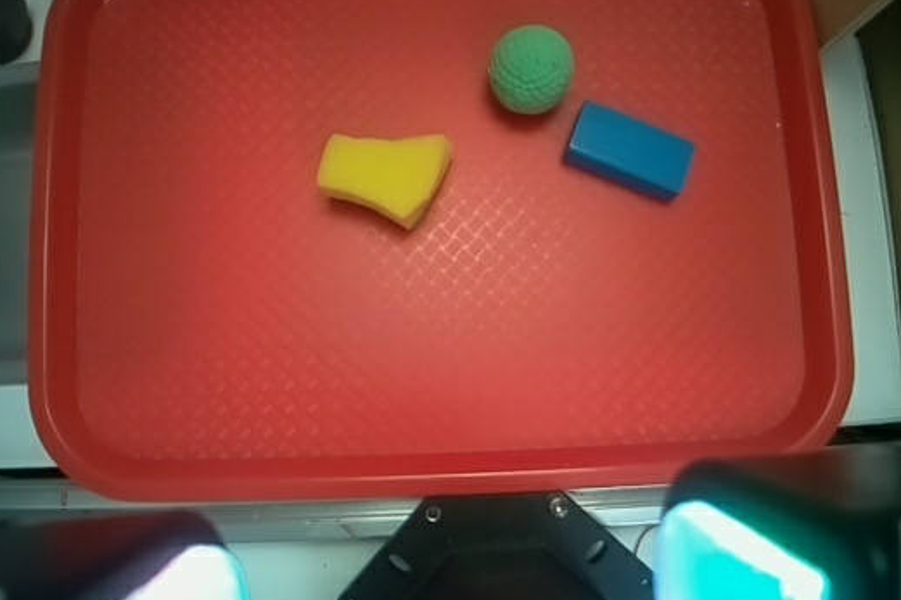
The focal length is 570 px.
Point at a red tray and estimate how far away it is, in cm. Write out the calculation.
Pixel: (436, 355)
Edge pixels: (33, 210), (837, 210)
Size in the image = 837 - 33 = 804 px
Real size: about 41.7 cm
Distance from the camera = focal length * real size / size in the image = 570 * 41.7 / 804 = 29.6 cm
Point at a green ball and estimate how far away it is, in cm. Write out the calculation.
Pixel: (533, 66)
Edge pixels: (531, 25), (531, 114)
Size in the image = 114 - 25 = 89 px
Real size: about 4.2 cm
Distance from the camera = focal length * real size / size in the image = 570 * 4.2 / 89 = 26.9 cm
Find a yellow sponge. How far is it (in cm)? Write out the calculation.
Pixel: (384, 175)
Edge pixels: (327, 141), (438, 188)
Size in the image = sqrt((438 - 327)^2 + (188 - 141)^2) = 121 px
Real size: about 5.7 cm
Distance from the camera = focal length * real size / size in the image = 570 * 5.7 / 121 = 26.9 cm
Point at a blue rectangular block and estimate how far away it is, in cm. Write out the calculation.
Pixel: (628, 151)
Edge pixels: (573, 129), (687, 174)
Size in the image = sqrt((687 - 573)^2 + (174 - 129)^2) = 123 px
Real size: about 6.2 cm
Distance from the camera = focal length * real size / size in the image = 570 * 6.2 / 123 = 28.7 cm
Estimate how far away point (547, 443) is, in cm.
29.1
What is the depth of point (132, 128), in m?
0.30
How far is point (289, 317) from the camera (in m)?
0.29
